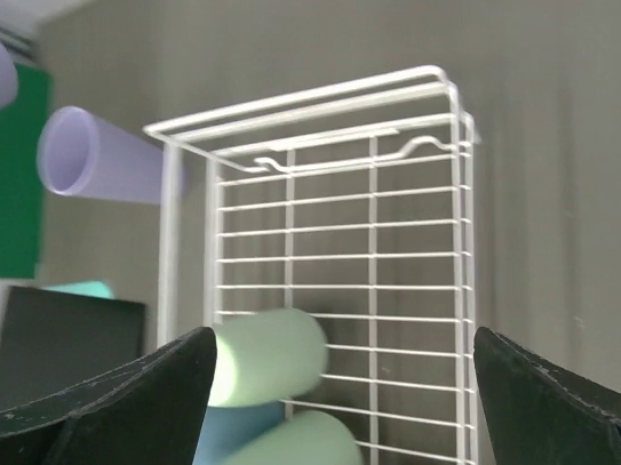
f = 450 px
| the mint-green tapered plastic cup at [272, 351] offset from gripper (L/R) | 2.3 in to the left |
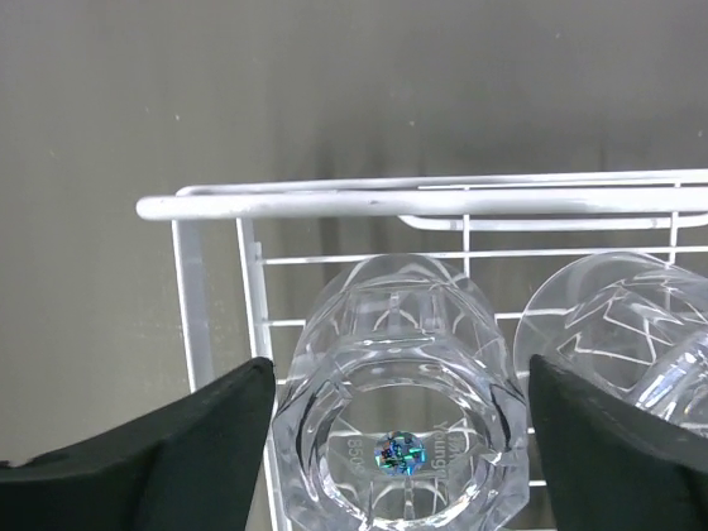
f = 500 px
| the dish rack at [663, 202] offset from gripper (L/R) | 2.1 in to the right |
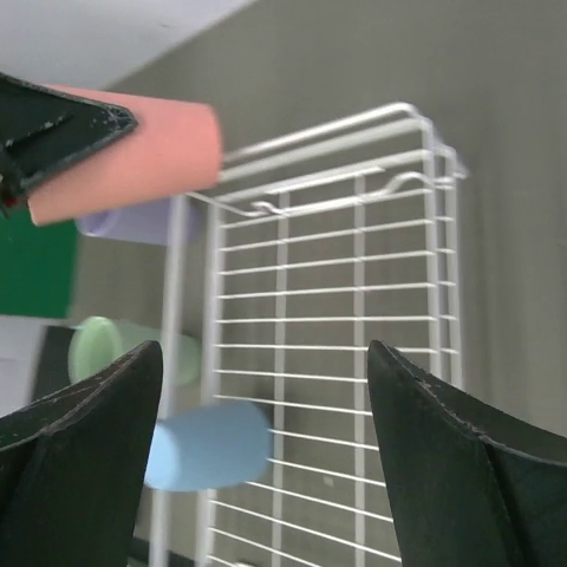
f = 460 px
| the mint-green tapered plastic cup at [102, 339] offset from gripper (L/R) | 7.6 in to the left |
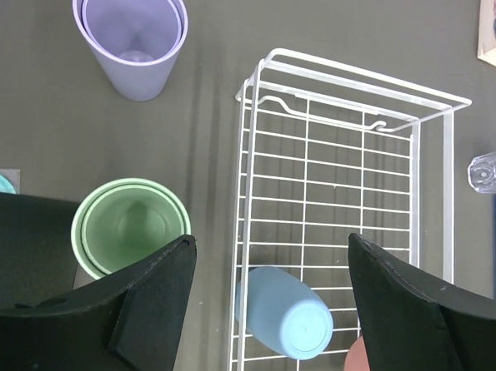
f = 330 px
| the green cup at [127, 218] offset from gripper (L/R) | 6.3 in to the left |
